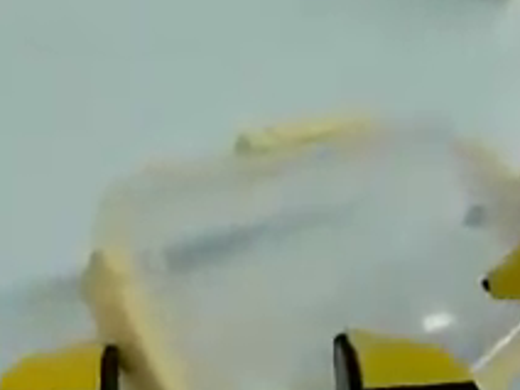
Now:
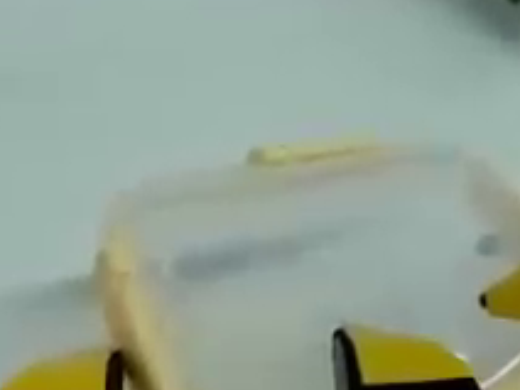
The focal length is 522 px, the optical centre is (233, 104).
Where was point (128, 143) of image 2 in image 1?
[99, 73]
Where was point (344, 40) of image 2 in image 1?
out of view
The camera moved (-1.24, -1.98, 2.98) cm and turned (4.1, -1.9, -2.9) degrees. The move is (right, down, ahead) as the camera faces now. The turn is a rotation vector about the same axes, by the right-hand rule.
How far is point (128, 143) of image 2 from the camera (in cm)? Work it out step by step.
In image 1: (99, 73)
Lens distortion: small
Without the rotation = (99, 73) rotated by (-4.1, 1.9, 2.9) degrees = (118, 104)
Parallax in y = 104 - 143 = -39 px
Pixels from centre = 104 - 104 = 0 px
Depth = (focal length · move down - pixels from centre · move ahead) / parallax = (522 · (-1.98) - 0 · 2.98) / (-39) = (-1033.56 - 0) / (-39) = -1033.56 / (-39) = 26.5 cm
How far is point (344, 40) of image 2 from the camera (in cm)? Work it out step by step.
In image 1: out of view, so can't triangulate
Estimated depth ≈ 42.4 cm
